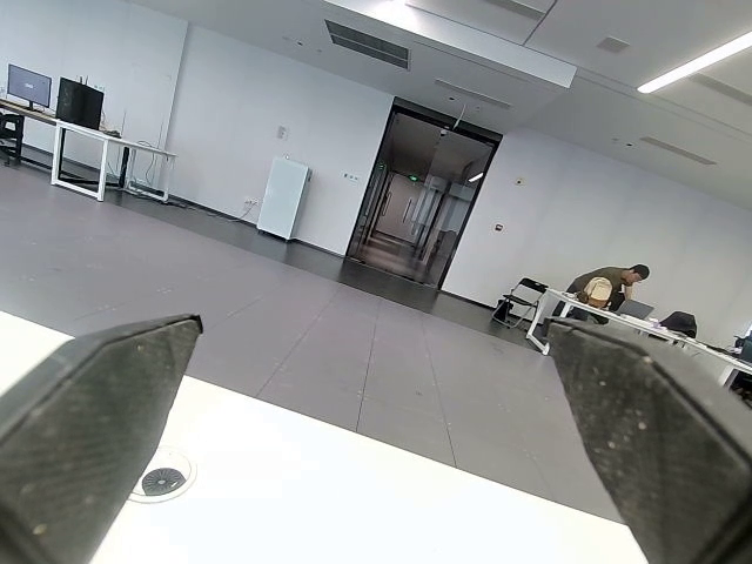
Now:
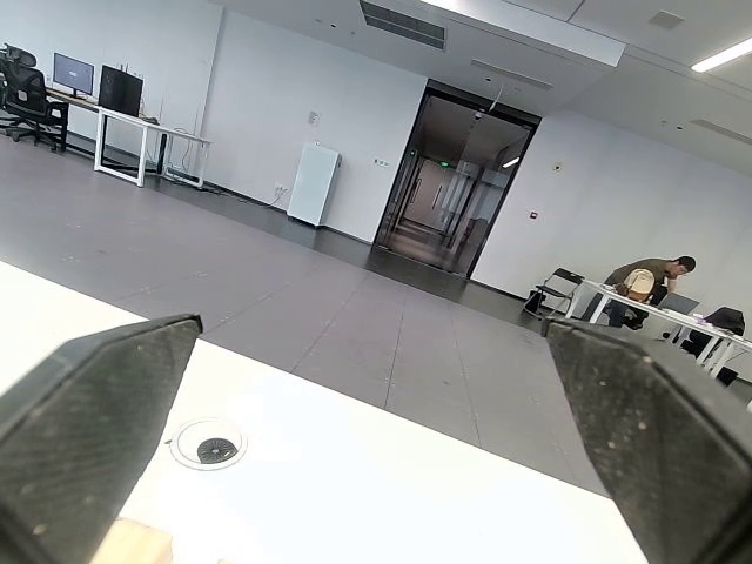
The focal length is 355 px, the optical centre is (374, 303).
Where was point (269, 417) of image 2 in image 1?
[223, 443]
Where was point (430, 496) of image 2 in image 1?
[386, 514]
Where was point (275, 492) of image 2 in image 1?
[225, 521]
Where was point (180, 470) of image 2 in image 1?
hidden
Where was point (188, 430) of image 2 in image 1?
hidden
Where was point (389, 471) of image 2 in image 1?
[346, 491]
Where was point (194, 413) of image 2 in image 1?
hidden
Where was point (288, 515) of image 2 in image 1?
[238, 544]
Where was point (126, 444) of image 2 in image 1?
on the gripper
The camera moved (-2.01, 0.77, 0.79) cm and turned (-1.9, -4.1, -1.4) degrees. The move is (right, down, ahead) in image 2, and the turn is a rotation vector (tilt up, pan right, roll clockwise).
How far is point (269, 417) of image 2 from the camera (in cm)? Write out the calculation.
Match in image 1: (223, 443)
Lens distortion: small
Without the rotation = (223, 443) rotated by (1.9, 4.1, 1.4) degrees = (251, 423)
Shift in x = 251 - 269 = -18 px
Pixels from centre = 251 - 374 = -123 px
Depth = (focal length · move right - pixels from centre · move ahead) / shift = (355 · (-2.01) - (-123) · 0.79) / (-18) = (-713.55 - (-97.17)) / (-18) = -616.38 / (-18) = 34.2 cm
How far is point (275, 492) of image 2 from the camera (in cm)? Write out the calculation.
Match in image 1: (225, 521)
Lens distortion: small
Without the rotation = (225, 521) rotated by (1.9, 4.1, 1.4) degrees = (252, 496)
Shift in x = 252 - 275 = -23 px
Pixels from centre = 252 - 374 = -122 px
Depth = (focal length · move right - pixels from centre · move ahead) / shift = (355 · (-2.01) - (-122) · 0.79) / (-23) = (-713.55 - (-96.38)) / (-23) = -617.17 / (-23) = 26.8 cm
